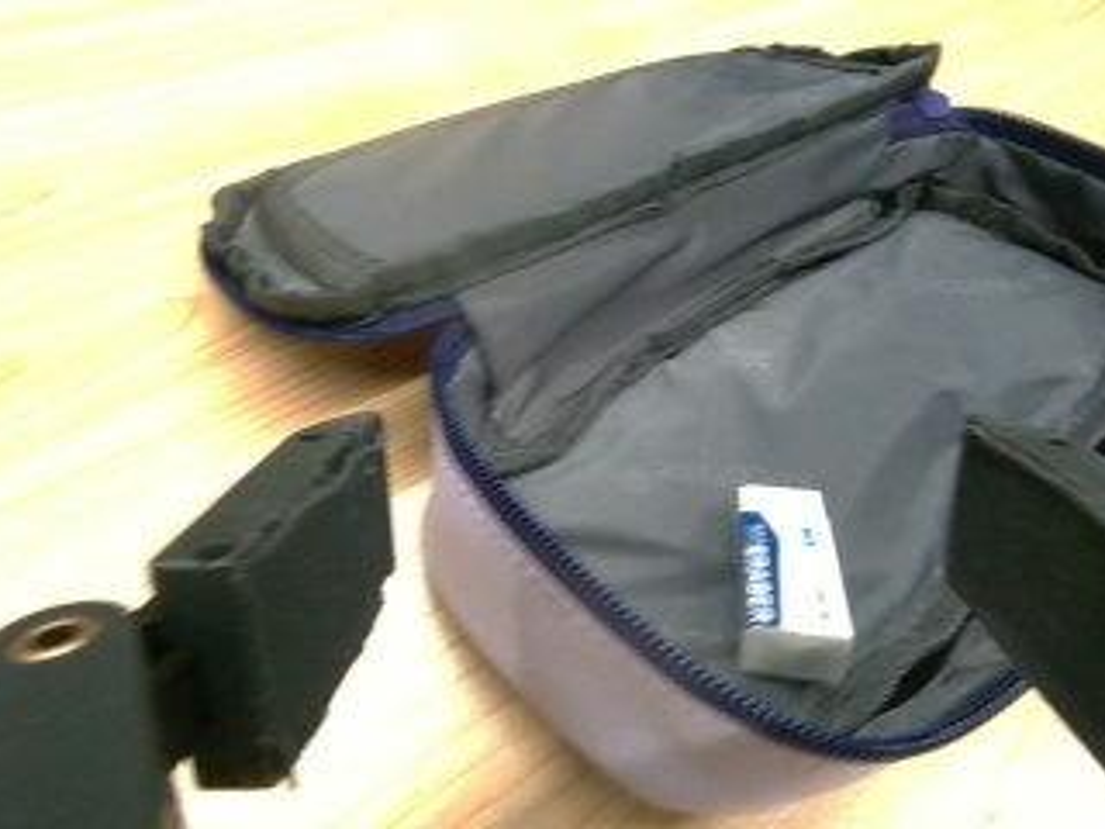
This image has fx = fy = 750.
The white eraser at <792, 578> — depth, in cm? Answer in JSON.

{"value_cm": 13.6}

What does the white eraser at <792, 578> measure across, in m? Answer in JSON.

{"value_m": 0.017}

